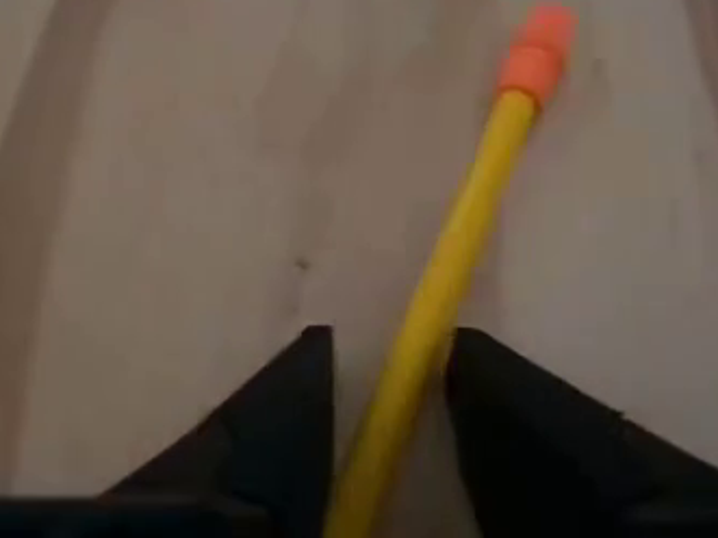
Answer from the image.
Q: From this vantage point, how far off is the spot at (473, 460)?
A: The distance from the camera to the spot at (473, 460) comes out to 7.8 cm.
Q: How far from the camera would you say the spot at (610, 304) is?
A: The image puts the spot at (610, 304) at a depth of 8.3 cm.
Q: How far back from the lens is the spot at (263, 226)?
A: The spot at (263, 226) is at a depth of 8.2 cm.
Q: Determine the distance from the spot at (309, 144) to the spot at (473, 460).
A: The distance of the spot at (309, 144) from the spot at (473, 460) is about 4.2 cm.
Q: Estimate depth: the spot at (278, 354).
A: From the viewpoint of this photo, the spot at (278, 354) is 7.9 cm away.
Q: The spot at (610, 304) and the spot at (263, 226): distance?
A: The spot at (610, 304) and the spot at (263, 226) are 4.2 cm apart.
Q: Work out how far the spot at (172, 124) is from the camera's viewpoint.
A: From the lens, the spot at (172, 124) is about 8.7 cm away.
